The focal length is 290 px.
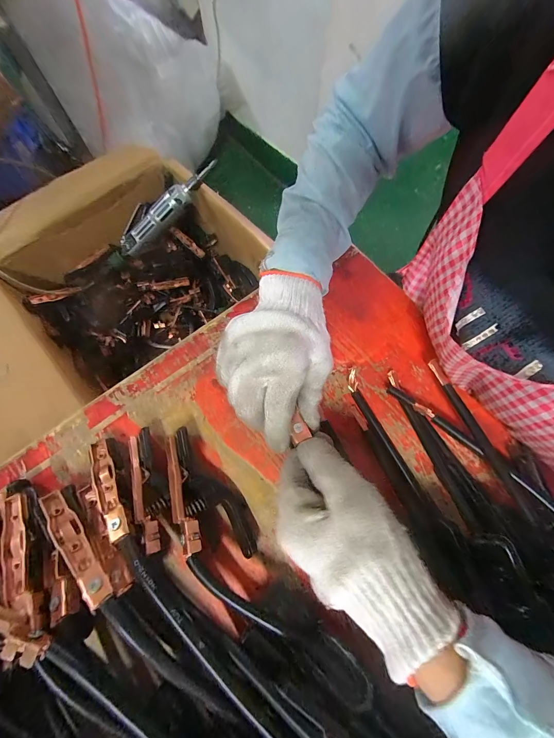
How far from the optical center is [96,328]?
54.1cm

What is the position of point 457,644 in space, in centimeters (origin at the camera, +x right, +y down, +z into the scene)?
(8.4, 12.8, 13.6)

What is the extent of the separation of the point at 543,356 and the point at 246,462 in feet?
0.77

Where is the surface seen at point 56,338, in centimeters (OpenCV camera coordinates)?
(-38.2, -5.2, 50.7)

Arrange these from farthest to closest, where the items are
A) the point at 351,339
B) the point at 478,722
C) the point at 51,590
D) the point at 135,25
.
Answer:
the point at 135,25 → the point at 351,339 → the point at 51,590 → the point at 478,722

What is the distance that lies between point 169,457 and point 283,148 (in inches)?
61.88

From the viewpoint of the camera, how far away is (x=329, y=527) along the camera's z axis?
0.563ft

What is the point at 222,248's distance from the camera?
581 mm

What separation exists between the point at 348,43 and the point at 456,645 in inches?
49.67

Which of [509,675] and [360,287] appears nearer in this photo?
[509,675]

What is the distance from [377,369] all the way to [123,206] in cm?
55.5

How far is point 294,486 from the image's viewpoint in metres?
0.20

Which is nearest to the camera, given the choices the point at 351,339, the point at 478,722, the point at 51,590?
the point at 478,722

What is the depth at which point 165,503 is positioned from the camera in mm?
243

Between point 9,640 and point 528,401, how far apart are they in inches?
14.05

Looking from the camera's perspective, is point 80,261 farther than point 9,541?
Yes

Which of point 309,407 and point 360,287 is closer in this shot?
point 309,407

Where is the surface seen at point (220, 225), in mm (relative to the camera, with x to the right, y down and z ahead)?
(-105, -267, 543)

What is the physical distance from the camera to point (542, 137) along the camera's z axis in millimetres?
158

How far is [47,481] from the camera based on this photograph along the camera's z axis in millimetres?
266

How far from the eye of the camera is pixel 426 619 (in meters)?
0.14

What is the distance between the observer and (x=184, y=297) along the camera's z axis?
1.890 feet

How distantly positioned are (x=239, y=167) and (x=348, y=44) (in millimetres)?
670
